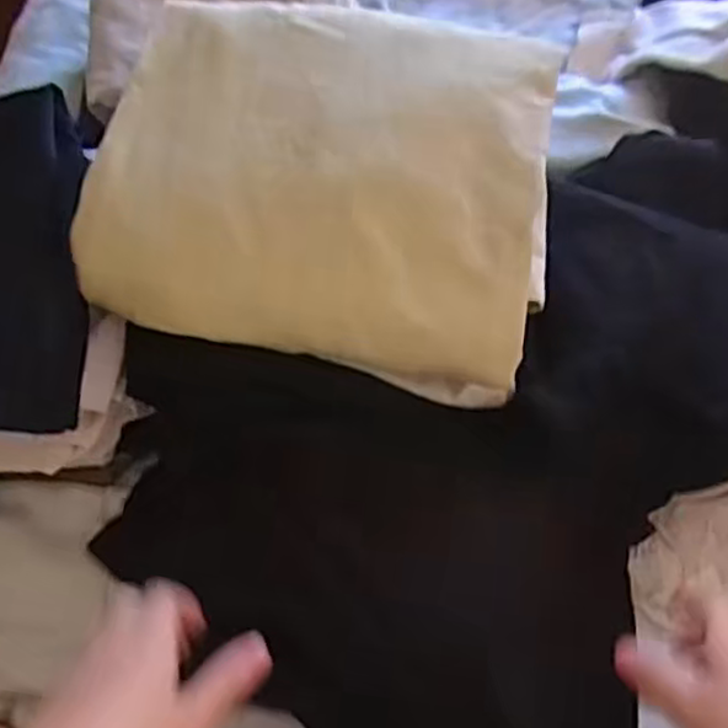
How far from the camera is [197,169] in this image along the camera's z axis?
0.534 metres

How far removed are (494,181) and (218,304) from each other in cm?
18.8

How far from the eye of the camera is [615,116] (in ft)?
2.570

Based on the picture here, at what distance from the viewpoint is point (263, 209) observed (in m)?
0.526

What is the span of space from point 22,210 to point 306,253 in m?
0.181

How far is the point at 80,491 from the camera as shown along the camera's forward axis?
596mm

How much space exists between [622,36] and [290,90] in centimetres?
45.5

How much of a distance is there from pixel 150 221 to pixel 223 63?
12.1 centimetres

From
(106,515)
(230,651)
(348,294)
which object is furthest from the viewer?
(106,515)

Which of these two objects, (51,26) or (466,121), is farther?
(51,26)

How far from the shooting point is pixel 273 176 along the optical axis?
1.744 ft

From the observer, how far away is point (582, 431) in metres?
0.563

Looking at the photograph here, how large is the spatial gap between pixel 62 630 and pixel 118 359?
0.582 feet

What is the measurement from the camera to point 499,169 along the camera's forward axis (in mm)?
541

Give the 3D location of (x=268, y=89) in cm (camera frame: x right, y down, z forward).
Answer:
(-6.1, -17.6, 55.1)

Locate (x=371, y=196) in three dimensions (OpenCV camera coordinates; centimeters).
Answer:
(0.5, -10.3, 52.6)

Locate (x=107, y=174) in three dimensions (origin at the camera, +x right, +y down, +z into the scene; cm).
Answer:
(-16.0, -11.9, 53.6)

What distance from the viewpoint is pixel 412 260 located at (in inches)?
20.69

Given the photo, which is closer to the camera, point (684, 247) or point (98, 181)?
point (98, 181)

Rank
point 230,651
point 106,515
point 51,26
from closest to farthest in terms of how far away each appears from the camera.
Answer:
point 230,651 < point 106,515 < point 51,26

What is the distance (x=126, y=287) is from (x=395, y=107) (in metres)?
0.203

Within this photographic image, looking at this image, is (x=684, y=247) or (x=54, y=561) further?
(x=684, y=247)

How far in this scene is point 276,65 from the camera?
1.828ft
